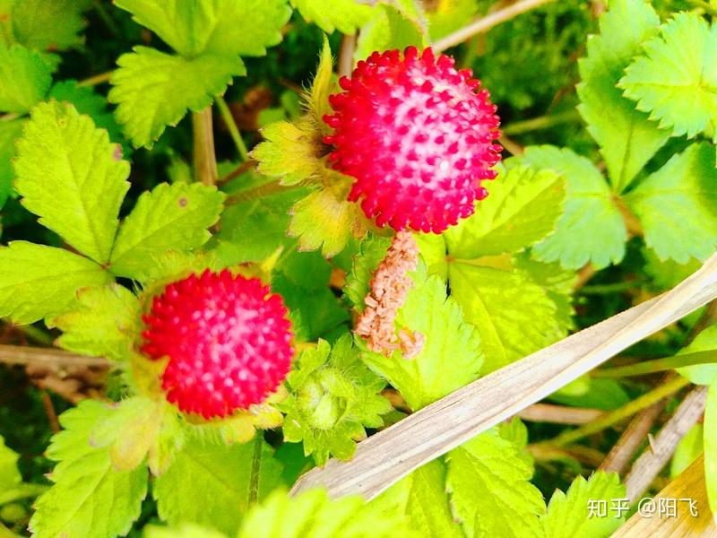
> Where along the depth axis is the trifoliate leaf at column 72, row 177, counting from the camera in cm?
7.9
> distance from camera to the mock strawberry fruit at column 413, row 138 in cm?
7.1
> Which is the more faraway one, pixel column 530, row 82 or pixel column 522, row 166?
pixel column 530, row 82
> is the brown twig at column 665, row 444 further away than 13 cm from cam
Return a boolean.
False
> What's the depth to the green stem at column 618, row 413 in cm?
9.6
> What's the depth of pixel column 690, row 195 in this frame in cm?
9.2
